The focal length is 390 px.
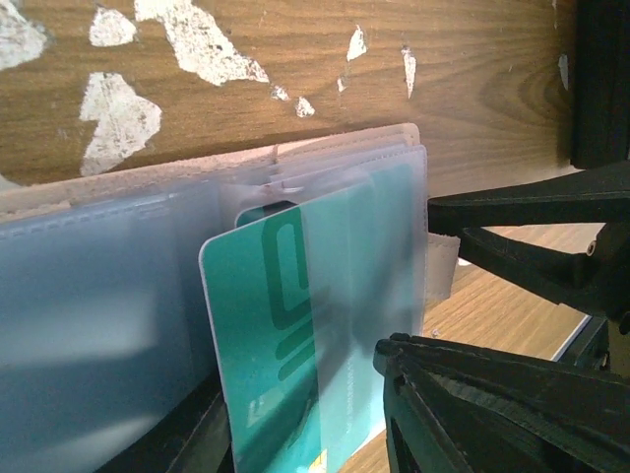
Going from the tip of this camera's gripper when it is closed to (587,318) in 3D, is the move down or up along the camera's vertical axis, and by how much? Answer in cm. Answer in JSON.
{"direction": "down", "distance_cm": 3.9}

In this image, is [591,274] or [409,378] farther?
[591,274]

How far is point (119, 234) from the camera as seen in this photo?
6.9cm

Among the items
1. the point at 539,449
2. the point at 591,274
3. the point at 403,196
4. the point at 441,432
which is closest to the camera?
the point at 441,432

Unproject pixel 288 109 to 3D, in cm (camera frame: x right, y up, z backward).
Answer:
(-0.6, 3.2, -9.3)

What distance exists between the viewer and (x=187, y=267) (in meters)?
0.08

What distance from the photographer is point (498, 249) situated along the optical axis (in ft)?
0.45

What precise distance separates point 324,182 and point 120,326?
5.3 cm

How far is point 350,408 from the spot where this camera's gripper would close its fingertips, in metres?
0.02

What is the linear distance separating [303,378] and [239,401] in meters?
0.02

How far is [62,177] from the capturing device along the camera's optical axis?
6.6 cm

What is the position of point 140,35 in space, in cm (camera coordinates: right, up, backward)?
(-3.1, 3.7, -6.9)

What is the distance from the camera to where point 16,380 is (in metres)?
0.06

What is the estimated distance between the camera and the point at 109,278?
0.07 meters

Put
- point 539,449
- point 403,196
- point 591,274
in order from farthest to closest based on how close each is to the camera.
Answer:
point 591,274
point 403,196
point 539,449

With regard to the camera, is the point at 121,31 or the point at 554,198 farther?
the point at 554,198

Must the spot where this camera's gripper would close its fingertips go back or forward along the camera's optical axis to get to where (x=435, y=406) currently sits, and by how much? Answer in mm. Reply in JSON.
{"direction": "back", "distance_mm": 29}

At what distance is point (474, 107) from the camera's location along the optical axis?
0.15m

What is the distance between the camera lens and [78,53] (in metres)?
0.06

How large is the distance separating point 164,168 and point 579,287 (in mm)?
141

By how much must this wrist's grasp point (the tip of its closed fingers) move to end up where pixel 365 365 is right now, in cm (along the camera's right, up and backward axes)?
(1.4, -0.1, -1.5)

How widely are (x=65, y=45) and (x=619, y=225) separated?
0.15 metres

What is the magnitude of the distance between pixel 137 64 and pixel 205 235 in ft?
0.11

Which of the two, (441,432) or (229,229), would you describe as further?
(229,229)

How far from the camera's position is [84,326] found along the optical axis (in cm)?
6.7

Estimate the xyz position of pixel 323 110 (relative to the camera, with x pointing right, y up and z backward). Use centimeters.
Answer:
(0.3, 3.4, -10.0)
